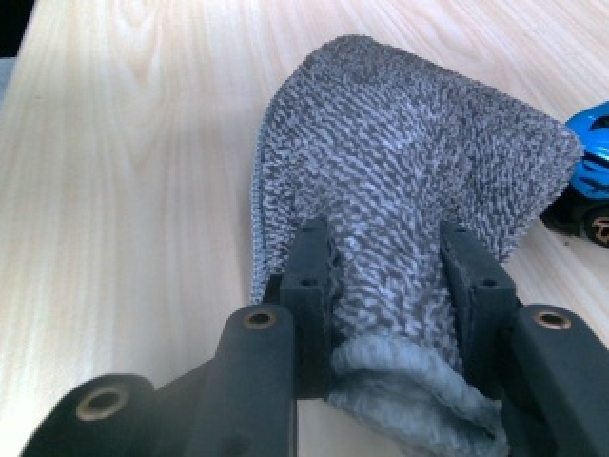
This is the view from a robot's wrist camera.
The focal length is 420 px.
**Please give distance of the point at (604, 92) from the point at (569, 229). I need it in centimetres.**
They're about 10 cm apart.

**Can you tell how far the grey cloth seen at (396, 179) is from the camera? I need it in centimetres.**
It's 10 cm away.

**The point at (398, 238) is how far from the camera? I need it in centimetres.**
Approximately 9 cm.

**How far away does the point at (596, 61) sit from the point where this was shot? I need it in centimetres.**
I'd say 21 cm.

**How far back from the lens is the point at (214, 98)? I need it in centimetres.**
Roughly 22 cm from the viewpoint.

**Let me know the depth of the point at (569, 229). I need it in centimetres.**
Roughly 15 cm from the viewpoint.

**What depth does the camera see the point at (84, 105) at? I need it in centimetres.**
I'd estimate 23 cm.

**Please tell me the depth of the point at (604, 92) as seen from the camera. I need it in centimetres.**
20 cm or so.

